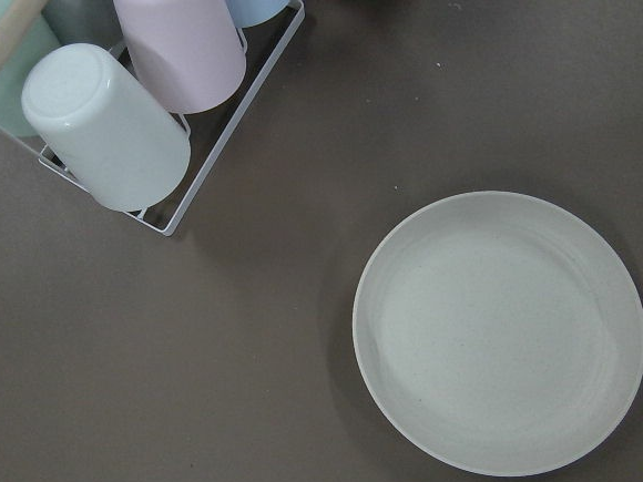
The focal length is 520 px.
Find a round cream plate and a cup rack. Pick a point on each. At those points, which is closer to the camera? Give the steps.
Round cream plate: at (499, 315), depth ≈ 38.3 cm
Cup rack: at (163, 216), depth ≈ 42.4 cm
Comparison: 38.3 < 42.4
Answer: round cream plate
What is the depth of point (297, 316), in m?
0.402
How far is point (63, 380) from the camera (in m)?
0.412
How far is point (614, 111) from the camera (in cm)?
40.2
